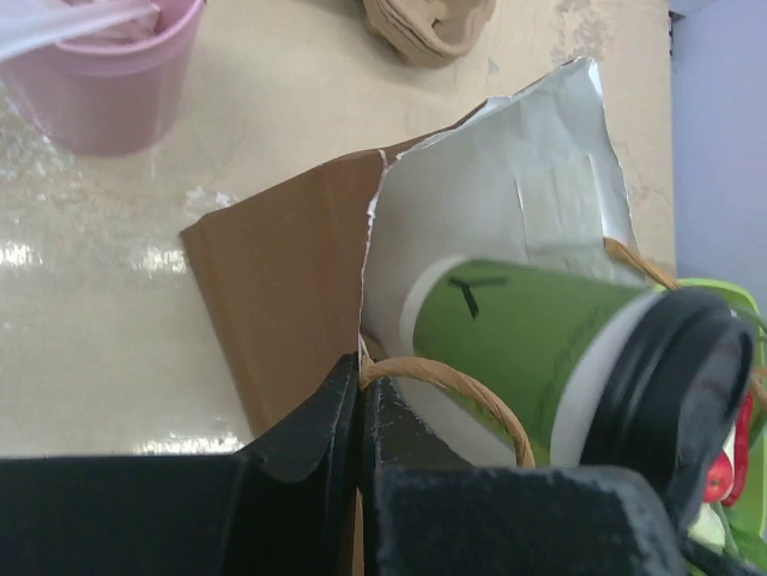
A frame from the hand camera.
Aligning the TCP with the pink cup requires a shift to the left.
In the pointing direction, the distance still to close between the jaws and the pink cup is 16 centimetres.
